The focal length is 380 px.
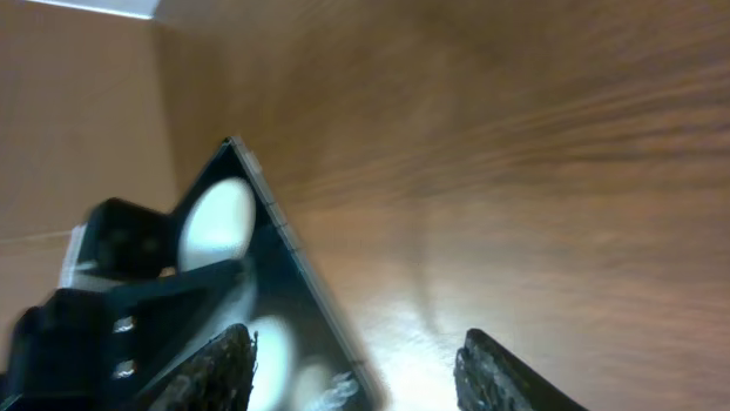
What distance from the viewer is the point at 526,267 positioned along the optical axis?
23.5cm

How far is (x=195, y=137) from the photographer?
651 mm

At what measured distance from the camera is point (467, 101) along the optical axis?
251mm

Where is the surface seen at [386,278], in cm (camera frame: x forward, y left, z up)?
(33.2, -1.9, -6.4)

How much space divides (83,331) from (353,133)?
24.0 cm

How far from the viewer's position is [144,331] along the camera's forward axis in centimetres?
16.7

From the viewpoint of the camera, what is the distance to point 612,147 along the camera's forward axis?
0.192m

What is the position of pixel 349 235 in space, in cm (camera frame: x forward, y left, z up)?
(36.3, 1.5, -2.8)

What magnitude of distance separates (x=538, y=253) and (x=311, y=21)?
29.3 centimetres

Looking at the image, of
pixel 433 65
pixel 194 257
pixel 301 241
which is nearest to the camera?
pixel 194 257

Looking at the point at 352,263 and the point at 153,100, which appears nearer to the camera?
the point at 352,263

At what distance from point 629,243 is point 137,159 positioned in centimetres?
81.2

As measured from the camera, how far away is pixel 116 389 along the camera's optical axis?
156mm

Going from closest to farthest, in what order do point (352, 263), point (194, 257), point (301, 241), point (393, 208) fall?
point (194, 257) < point (393, 208) < point (352, 263) < point (301, 241)

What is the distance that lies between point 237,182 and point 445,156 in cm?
14.8

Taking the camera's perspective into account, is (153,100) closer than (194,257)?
No

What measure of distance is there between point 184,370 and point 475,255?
0.221m

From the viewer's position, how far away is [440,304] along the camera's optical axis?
0.950 feet

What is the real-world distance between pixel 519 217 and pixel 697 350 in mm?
102

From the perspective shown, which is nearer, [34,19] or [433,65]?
[433,65]

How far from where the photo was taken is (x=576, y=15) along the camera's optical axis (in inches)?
7.73

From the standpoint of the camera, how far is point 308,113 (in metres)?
0.388

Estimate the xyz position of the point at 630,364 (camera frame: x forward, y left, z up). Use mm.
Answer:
(198, -138, -83)
